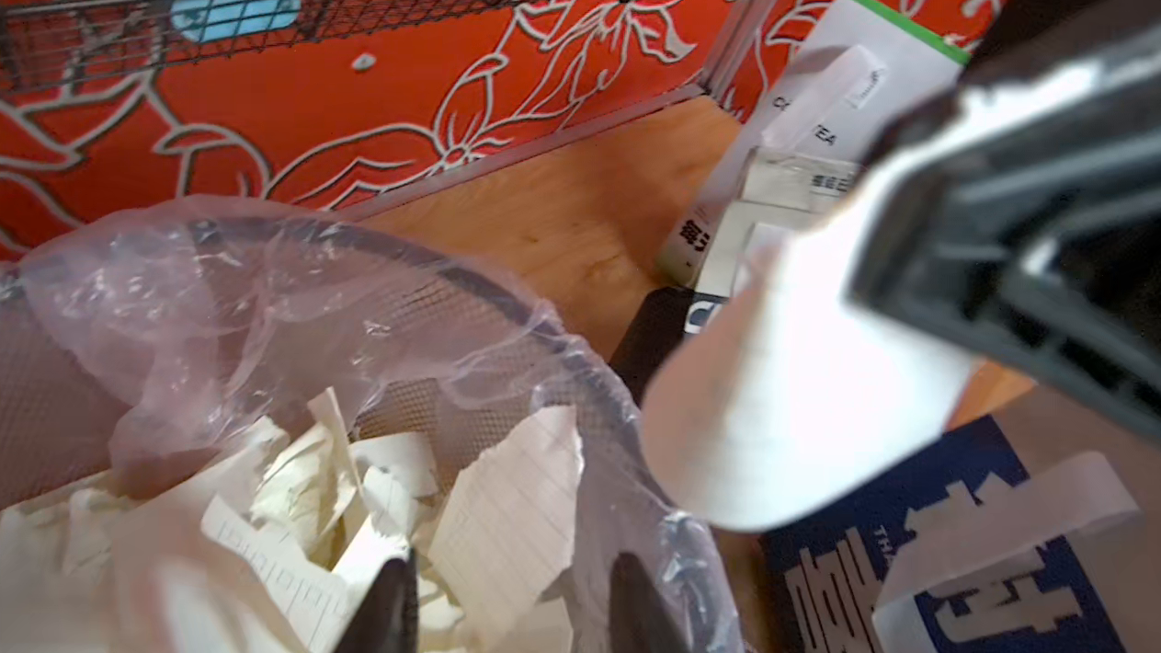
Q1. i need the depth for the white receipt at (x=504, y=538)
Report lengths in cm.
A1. 20 cm

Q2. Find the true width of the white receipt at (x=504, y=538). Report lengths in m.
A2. 0.05 m

